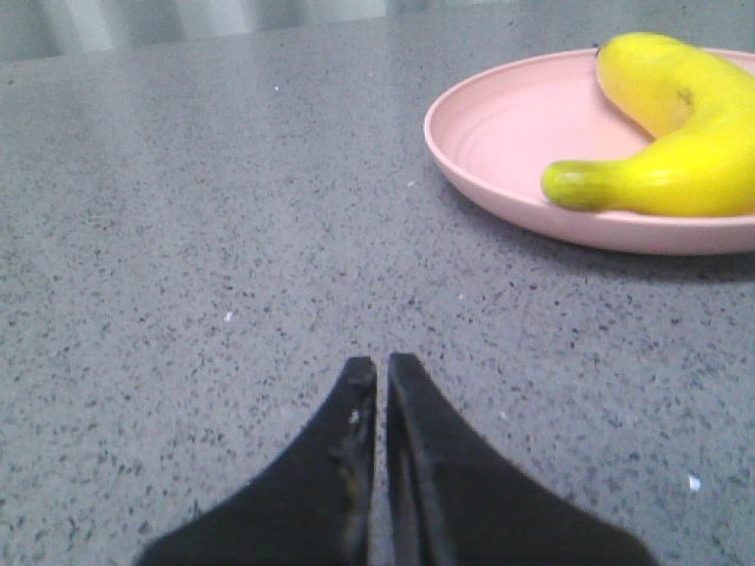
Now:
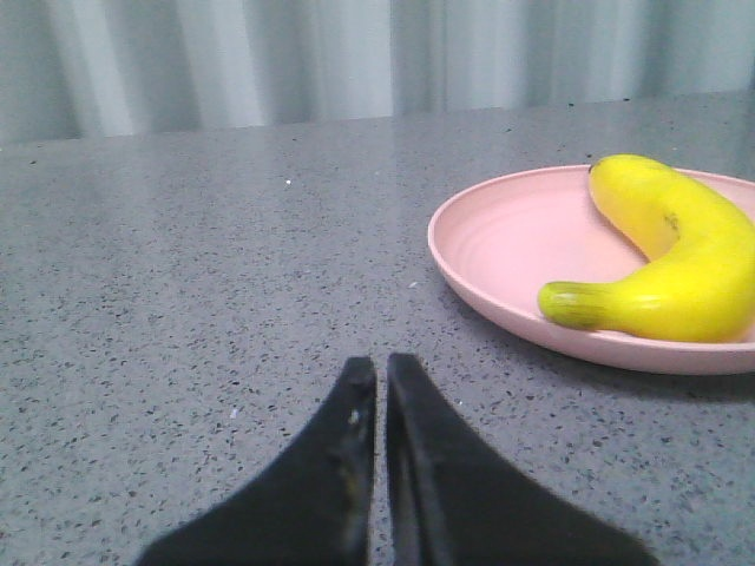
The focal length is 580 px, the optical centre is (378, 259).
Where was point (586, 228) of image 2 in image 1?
[594, 117]
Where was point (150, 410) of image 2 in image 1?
[142, 318]
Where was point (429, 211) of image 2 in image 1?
[427, 108]
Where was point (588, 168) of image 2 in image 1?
[595, 52]
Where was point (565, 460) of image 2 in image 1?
[570, 345]
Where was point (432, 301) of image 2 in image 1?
[430, 199]
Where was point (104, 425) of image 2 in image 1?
[96, 332]
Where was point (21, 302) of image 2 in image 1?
[5, 220]
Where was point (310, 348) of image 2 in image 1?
[305, 251]
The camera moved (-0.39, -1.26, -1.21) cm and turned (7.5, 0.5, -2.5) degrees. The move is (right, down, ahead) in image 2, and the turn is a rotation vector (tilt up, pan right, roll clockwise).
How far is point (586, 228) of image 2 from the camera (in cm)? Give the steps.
In image 1: (594, 117)
Lens distortion: small
Corrected for the turn = (594, 117) rotated by (-7.5, -0.5, 2.5) degrees = (588, 205)
Shift in y = 205 - 228 = -23 px
Pixels from centre = 205 - 259 = -54 px
Depth = (focal length * move down - pixels from centre * move ahead) / shift = (580 * (-1.26) - (-54) * (-1.21)) / (-23) = (-730.8 - 65.34) / (-23) = -796.14 / (-23) = 34.6 cm
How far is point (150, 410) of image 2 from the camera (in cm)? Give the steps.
In image 1: (142, 318)
Lens distortion: small
Corrected for the turn = (142, 318) rotated by (-7.5, -0.5, 2.5) degrees = (127, 386)
Shift in y = 386 - 410 = -24 px
Pixels from centre = 386 - 259 = 127 px
Depth = (focal length * move down - pixels from centre * move ahead) / shift = (580 * (-1.26) - 127 * (-1.21)) / (-24) = (-730.8 - (-153.67)) / (-24) = -577.13 / (-24) = 24.0 cm
